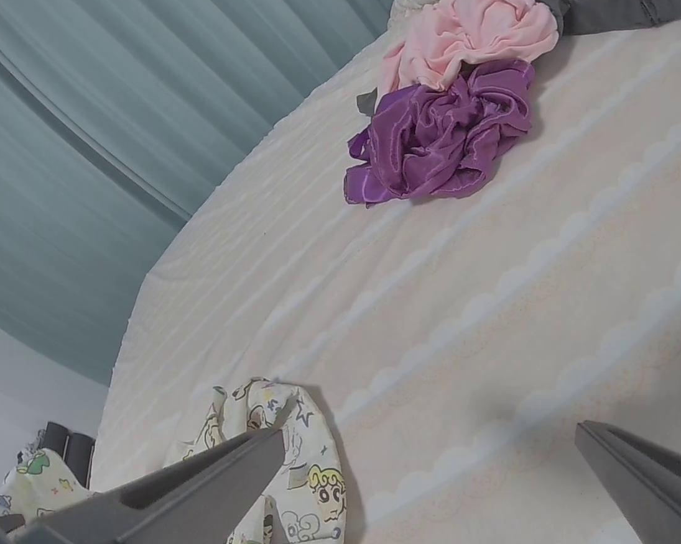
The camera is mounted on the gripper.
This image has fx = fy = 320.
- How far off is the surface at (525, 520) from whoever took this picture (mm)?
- 114 mm.
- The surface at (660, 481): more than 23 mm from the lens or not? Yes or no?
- Yes.
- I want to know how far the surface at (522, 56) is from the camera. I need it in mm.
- 244 mm.
